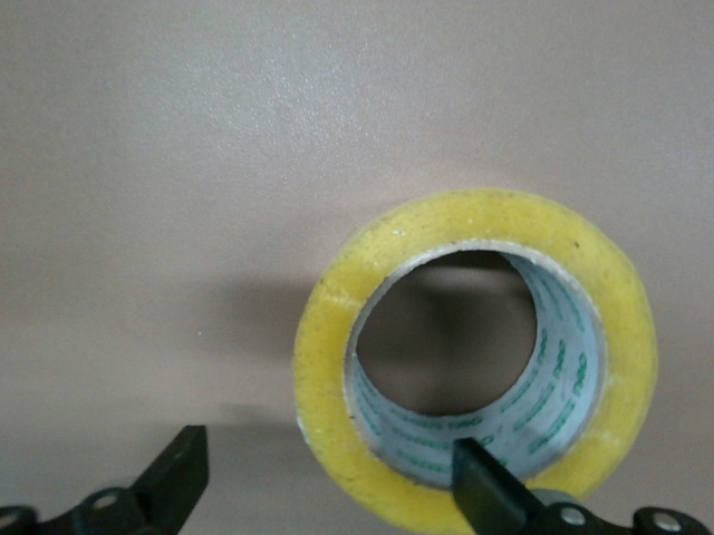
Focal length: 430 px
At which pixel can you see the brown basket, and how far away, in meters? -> Brown basket not found
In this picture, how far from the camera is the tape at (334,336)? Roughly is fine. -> 0.12 m
